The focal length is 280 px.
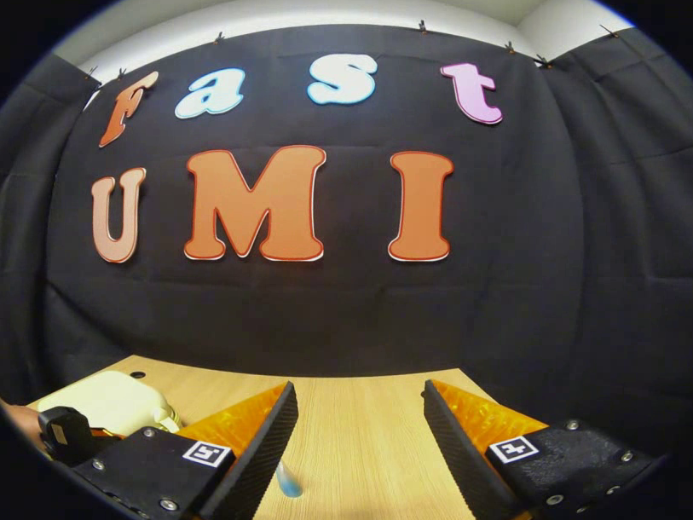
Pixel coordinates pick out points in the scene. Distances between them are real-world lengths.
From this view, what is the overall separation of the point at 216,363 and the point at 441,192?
0.849 metres

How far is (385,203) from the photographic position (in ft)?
2.120

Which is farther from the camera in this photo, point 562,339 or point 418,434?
point 562,339

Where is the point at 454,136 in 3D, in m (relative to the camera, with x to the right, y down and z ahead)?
(0.288, -0.379, 0.626)

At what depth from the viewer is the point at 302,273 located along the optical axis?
2.182ft

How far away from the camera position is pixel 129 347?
688mm

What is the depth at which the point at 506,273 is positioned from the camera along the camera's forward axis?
0.686 meters

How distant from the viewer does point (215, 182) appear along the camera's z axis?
0.619m

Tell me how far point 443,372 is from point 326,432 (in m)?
0.432

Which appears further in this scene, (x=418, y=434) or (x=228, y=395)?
(x=228, y=395)

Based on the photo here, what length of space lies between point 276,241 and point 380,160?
0.340m

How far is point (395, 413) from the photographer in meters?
0.536

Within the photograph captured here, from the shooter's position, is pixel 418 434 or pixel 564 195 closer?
pixel 418 434

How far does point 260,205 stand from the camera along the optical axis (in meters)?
0.630

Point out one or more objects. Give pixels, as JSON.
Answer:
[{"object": "tube", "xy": [289, 483]}, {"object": "suitcase", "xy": [104, 401]}]

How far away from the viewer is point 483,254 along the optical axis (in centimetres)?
67.6

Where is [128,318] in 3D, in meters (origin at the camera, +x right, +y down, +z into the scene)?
(-0.719, 0.211, 0.662)

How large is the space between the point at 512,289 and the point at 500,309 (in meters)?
0.075
